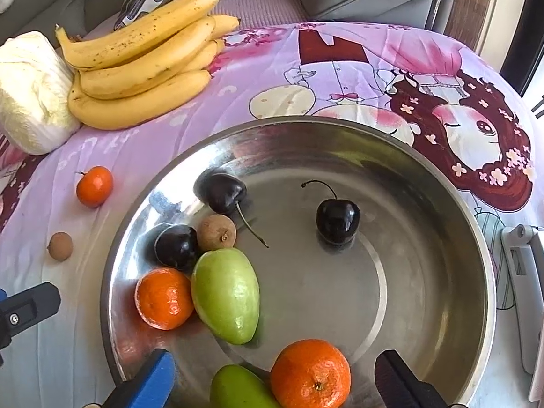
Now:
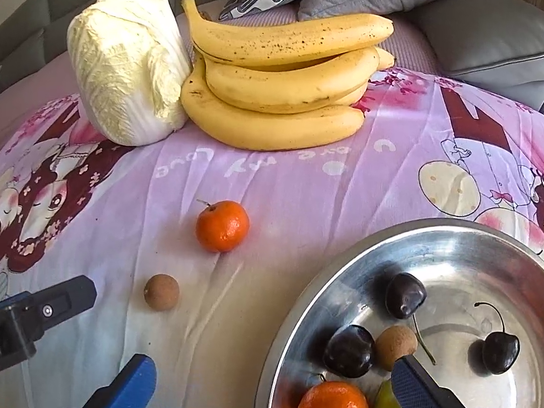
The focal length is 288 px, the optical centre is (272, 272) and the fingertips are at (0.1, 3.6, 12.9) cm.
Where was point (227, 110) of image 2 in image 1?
[101, 104]
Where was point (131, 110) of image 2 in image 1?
[34, 125]
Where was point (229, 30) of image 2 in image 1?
[87, 45]
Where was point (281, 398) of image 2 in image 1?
[122, 294]
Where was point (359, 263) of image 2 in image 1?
[174, 177]
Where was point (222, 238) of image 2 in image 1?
[92, 193]
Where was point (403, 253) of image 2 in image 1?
[218, 160]
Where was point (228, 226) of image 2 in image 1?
[94, 184]
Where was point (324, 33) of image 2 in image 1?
[155, 21]
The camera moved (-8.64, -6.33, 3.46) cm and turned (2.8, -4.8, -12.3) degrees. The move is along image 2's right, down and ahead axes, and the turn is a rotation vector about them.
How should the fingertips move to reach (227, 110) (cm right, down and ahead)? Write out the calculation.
Match in image 1: (101, 104)
Lens distortion: too large to triangulate
Depth by eye ≈ 21.9 cm
Right of the camera ≈ -3.9 cm
Down from the camera ≈ -14.0 cm
Offset = (right, down, depth) - fingertips = (-3.9, -14.0, 21.9) - (0.1, 3.6, 12.9) = (-4.0, -17.6, 9.0) cm
Is that point where the fingertips would close? no
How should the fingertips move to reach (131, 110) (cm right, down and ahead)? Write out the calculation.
Match in image 1: (34, 125)
Lens distortion: too large to triangulate
Depth by eye ≈ 20.0 cm
Right of the camera ≈ -12.3 cm
Down from the camera ≈ -14.1 cm
Offset = (right, down, depth) - fingertips = (-12.3, -14.1, 20.0) - (0.1, 3.6, 12.9) = (-12.4, -17.7, 7.1) cm
Is that point where the fingertips would close? no
